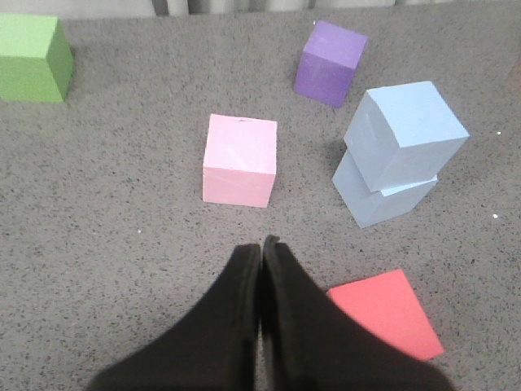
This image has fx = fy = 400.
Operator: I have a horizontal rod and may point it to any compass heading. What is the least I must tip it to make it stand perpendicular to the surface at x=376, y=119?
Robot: 4 deg.
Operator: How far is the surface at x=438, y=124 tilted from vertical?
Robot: 89 deg.
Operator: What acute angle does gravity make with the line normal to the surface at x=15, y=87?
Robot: 89 deg.
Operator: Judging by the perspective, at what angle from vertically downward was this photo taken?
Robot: 32 deg.
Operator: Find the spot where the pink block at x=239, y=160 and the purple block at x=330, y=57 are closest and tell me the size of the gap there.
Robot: 108 millimeters.
